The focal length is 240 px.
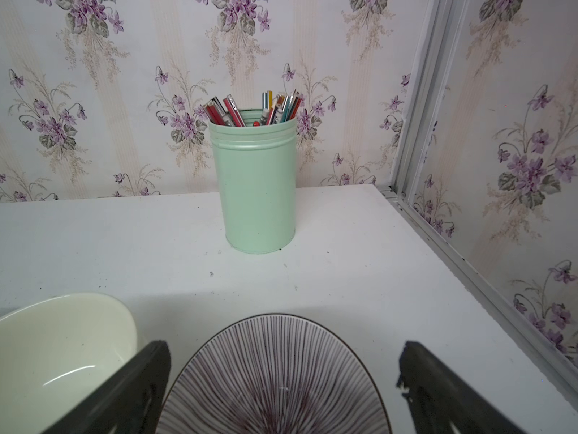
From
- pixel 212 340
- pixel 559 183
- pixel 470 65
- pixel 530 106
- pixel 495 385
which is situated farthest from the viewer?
pixel 470 65

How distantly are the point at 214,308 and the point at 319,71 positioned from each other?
15.59 inches

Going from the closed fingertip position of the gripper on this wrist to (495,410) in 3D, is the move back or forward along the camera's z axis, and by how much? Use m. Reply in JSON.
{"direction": "back", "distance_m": 0.029}

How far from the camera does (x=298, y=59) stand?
1.370 ft

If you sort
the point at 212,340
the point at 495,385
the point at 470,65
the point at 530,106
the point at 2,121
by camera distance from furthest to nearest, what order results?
the point at 2,121 > the point at 470,65 > the point at 530,106 > the point at 495,385 > the point at 212,340

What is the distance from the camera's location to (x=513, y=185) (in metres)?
0.327

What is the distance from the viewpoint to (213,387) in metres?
0.150

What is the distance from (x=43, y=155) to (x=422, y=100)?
2.326 ft

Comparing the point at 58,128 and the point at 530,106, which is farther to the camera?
the point at 58,128

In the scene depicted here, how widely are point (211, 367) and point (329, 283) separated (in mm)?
170

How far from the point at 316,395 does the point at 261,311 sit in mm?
108

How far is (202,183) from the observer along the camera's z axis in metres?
0.497

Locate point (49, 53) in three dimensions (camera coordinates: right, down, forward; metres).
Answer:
(-0.385, -0.243, 0.372)

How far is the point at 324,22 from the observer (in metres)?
0.397

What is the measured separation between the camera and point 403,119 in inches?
19.20

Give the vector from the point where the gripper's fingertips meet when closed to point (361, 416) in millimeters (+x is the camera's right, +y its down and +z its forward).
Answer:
(42, 51, 40)

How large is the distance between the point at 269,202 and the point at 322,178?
0.842ft

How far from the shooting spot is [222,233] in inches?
14.35

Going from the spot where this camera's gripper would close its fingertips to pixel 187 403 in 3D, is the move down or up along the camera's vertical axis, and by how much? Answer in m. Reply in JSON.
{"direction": "down", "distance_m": 0.047}

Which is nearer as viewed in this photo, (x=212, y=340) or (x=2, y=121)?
(x=212, y=340)

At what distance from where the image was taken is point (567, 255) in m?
0.275

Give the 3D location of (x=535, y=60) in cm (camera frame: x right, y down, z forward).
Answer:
(28.7, -17.0, 29.4)

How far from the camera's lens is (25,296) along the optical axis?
0.265 metres

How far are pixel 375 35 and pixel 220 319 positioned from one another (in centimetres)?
47.1

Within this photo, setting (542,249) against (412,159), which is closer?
(542,249)

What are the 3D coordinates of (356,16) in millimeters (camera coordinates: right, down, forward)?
(109, -304, 399)

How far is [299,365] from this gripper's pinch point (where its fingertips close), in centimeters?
8.3
